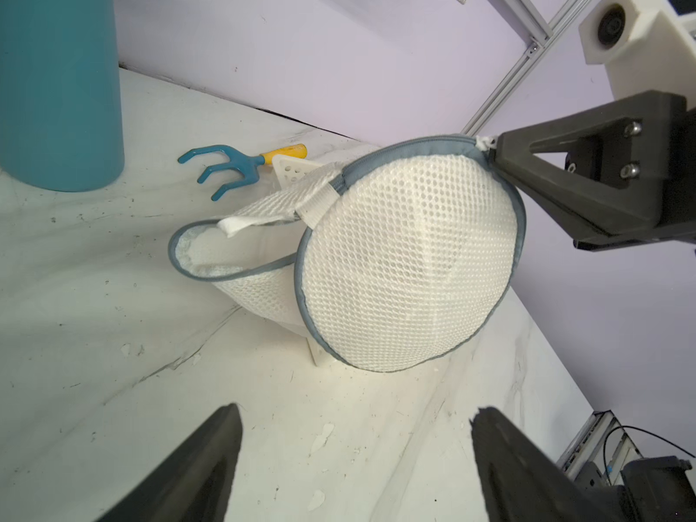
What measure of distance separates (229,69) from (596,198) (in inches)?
21.94

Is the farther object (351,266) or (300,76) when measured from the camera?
(300,76)

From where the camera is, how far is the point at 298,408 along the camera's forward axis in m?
0.307

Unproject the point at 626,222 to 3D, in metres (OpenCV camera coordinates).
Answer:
(0.140, -0.018, 0.139)

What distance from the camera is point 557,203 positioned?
0.157m

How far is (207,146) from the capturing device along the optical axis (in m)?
0.420

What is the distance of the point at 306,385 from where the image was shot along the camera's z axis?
1.062ft

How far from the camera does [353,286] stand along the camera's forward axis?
17.5cm

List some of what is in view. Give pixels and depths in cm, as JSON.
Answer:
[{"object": "bag", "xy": [407, 267], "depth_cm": 17.2}]

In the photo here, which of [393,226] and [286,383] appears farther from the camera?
[286,383]

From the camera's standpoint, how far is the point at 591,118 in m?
0.146

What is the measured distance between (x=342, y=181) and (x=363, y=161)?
15mm

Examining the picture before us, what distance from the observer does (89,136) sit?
0.928ft

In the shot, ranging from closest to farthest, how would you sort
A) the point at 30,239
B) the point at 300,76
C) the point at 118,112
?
the point at 30,239, the point at 118,112, the point at 300,76

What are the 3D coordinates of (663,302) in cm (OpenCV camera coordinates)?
(62.4, 7.7, 54.8)

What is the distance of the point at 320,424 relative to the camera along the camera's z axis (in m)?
0.309

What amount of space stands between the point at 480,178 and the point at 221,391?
0.276m

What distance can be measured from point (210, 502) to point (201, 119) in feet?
1.685
